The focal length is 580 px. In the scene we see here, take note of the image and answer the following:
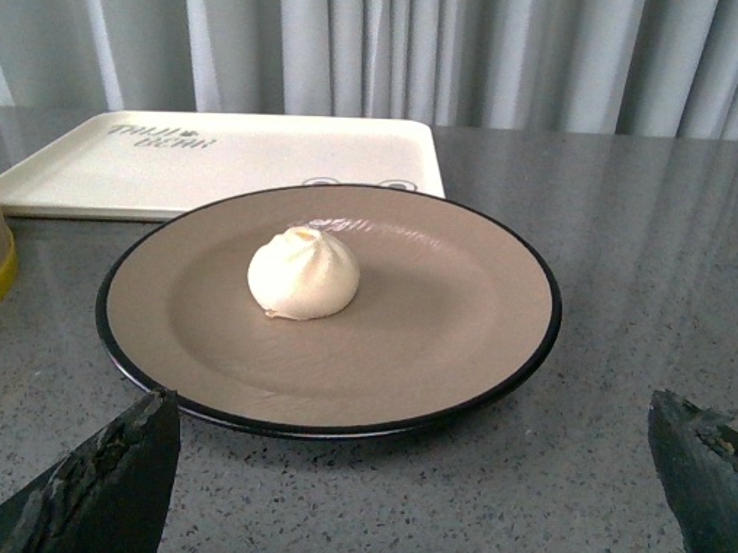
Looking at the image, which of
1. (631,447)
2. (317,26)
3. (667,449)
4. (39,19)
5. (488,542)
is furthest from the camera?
(39,19)

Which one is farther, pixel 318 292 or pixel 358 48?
pixel 358 48

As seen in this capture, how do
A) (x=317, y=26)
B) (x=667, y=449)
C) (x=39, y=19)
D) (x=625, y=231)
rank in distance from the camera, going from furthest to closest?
(x=39, y=19)
(x=317, y=26)
(x=625, y=231)
(x=667, y=449)

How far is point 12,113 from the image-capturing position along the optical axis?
0.731 m

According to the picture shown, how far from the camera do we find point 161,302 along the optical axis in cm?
28.5

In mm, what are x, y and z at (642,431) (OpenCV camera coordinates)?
(127, 72, 269)

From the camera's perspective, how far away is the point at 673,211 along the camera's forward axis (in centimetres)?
49.9

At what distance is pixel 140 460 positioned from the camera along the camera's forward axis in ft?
0.270

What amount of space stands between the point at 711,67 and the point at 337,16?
42.2 centimetres

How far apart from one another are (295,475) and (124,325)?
0.331 feet

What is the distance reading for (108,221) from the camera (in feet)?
1.479

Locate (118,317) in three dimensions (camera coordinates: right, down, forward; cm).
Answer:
(-11.4, 1.9, 26.0)

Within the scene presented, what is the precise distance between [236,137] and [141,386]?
18.81 inches

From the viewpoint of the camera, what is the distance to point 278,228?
0.363 meters

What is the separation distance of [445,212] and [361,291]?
0.077 meters

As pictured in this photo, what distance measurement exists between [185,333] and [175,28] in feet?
1.813

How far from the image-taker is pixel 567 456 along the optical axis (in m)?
0.255

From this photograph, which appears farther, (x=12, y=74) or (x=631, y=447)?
(x=12, y=74)

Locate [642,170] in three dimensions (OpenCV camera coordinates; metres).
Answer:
(0.279, -0.108, 0.593)

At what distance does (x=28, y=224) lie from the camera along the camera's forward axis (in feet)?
1.455

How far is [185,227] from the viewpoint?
33.6cm

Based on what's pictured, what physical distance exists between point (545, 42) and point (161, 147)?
1.476 ft

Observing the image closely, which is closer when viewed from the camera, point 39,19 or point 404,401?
point 404,401
